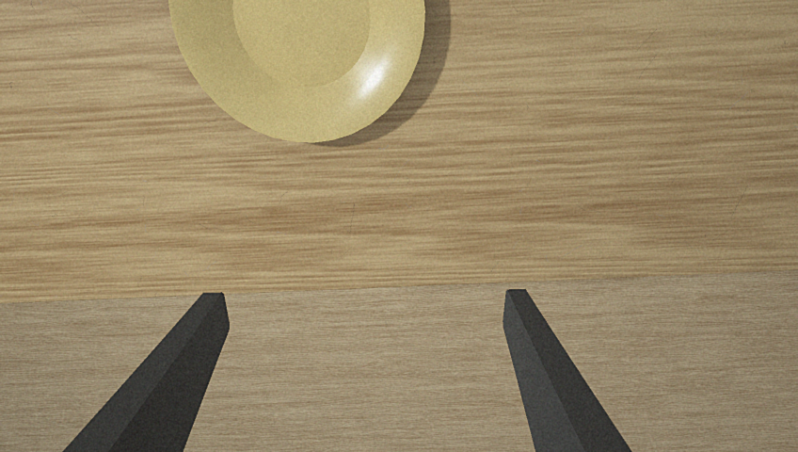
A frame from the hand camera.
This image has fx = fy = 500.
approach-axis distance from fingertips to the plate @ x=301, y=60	20.4 cm
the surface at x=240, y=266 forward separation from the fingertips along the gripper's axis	20.9 cm
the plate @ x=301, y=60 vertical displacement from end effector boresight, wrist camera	Up: 5.2 cm
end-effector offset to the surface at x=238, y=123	Left: 9.9 cm; up: 0.9 cm; forward: 20.9 cm
